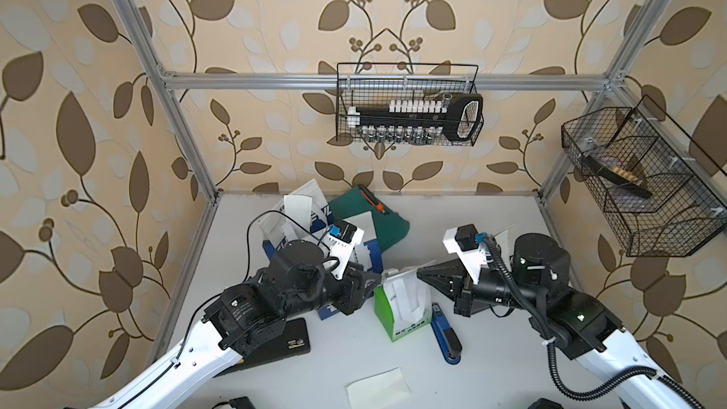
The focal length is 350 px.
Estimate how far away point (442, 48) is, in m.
0.879
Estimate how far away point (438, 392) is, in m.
0.820
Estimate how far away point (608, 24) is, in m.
0.839
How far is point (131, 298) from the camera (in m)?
0.855
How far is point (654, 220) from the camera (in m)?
0.760
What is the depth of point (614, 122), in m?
0.947
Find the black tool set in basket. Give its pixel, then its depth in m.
(458, 116), 0.854 m
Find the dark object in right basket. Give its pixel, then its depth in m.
(592, 164), 0.774 m
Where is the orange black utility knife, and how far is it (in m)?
(363, 190), 1.102 m
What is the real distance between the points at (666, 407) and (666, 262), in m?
0.513
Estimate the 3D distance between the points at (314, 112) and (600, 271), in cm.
93.4
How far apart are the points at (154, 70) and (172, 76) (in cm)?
4.2
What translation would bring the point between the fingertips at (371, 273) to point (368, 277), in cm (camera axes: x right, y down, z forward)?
-0.8, -0.2, -6.7
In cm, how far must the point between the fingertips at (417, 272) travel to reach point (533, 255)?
20.3
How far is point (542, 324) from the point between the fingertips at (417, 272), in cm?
21.3
